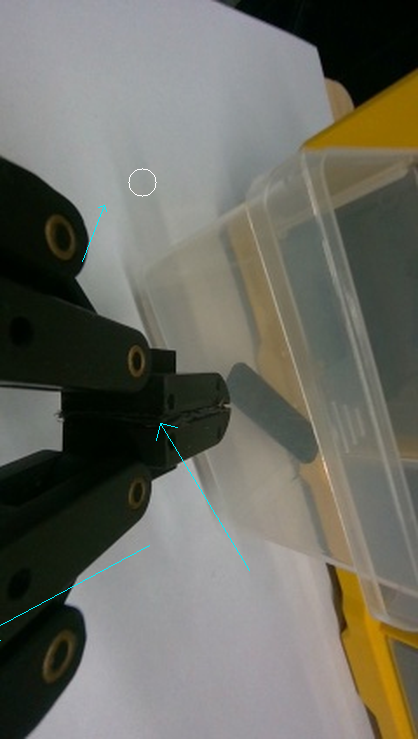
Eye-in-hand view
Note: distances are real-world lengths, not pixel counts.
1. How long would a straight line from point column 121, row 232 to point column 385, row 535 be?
0.14 m.
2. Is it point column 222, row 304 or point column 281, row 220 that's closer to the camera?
Point column 281, row 220.
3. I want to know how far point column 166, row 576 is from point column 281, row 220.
0.15 m.
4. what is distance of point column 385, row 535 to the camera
0.10 m.
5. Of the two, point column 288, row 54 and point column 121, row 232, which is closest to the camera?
Point column 121, row 232.
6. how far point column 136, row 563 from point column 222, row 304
0.11 m.
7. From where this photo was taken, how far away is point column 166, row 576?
0.16 m.
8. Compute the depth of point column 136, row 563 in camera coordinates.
0.15 m.
